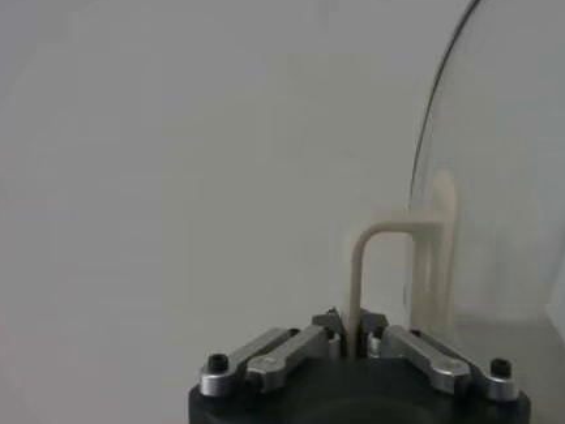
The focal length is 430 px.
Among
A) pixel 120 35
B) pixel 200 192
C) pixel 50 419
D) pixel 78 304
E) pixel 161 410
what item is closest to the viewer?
pixel 120 35

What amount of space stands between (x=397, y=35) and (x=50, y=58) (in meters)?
0.431

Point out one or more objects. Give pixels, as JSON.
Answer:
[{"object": "cover", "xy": [539, 166]}]

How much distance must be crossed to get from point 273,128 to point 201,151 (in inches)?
4.13

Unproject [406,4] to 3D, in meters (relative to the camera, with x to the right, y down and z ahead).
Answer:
(0.139, -0.232, 0.466)

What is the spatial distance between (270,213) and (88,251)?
29.7 centimetres

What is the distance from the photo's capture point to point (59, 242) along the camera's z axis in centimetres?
69.7

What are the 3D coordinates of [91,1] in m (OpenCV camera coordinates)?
(-0.222, -0.247, 0.529)

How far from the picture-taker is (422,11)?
1.527 ft

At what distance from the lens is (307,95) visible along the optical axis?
1.744 feet

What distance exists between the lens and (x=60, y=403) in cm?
85.8

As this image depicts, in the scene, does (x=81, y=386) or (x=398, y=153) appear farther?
(x=81, y=386)

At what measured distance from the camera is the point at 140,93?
56.9cm

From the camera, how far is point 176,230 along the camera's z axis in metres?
0.652

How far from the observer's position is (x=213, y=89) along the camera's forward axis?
0.549 m

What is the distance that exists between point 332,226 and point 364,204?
5.8 cm

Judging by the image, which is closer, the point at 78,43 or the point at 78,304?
the point at 78,43

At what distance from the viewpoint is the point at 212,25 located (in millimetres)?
515
